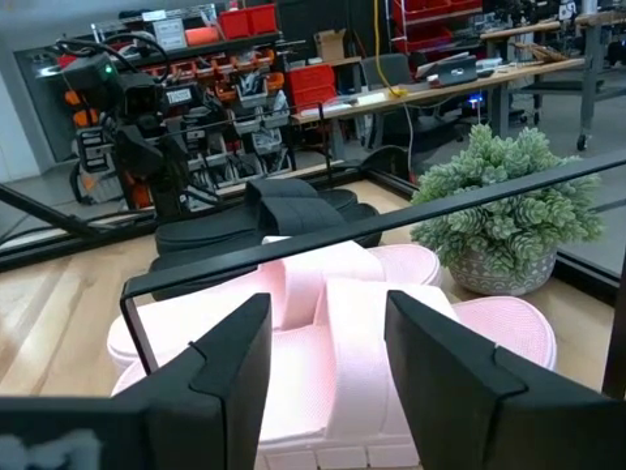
- What depth would a depth sensor at the camera report for the spot at pixel x=247, y=76? Answer in a sentence.
- The spot at pixel x=247, y=76 is at a depth of 2185 millimeters.
- The spot at pixel x=30, y=340 closer than the spot at pixel x=11, y=115?
- Yep.
- Please compare the spot at pixel x=258, y=372 and the spot at pixel x=613, y=135 and say which is nearer to the camera. Answer in a sentence.
- Of the spot at pixel x=258, y=372 and the spot at pixel x=613, y=135, the shallower in depth is the spot at pixel x=258, y=372.
- How far into the scene is the spot at pixel x=373, y=281, counting from the camera? Answer in a sentence.
- The distance from the camera to the spot at pixel x=373, y=281 comes out to 287 millimeters.
- Find the distance between the spot at pixel x=347, y=337 and the camera. Answer in a sentence.
- The distance from the camera to the spot at pixel x=347, y=337 comes out to 205 millimeters.
- distance from the spot at pixel x=258, y=372 to the spot at pixel x=373, y=281? Answer in a sentence.
- The distance of the spot at pixel x=258, y=372 from the spot at pixel x=373, y=281 is about 212 millimeters.
